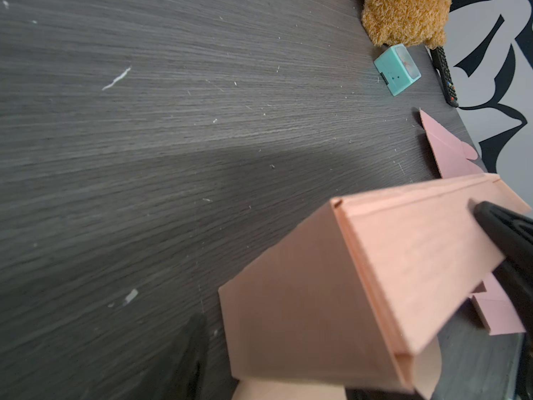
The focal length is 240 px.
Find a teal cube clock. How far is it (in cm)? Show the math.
Location: (396, 67)
Opposite edges: (386, 50), (408, 86)
Size in the image = sqrt((408 - 386)^2 + (86 - 50)^2) = 42 px
Real size ≈ 5.9 cm
Distance = focal length * real size / size in the image = 240 * 5.9 / 42 = 33.7 cm
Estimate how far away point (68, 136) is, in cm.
12.2
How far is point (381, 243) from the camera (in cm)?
6.9
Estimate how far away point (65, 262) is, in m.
0.107
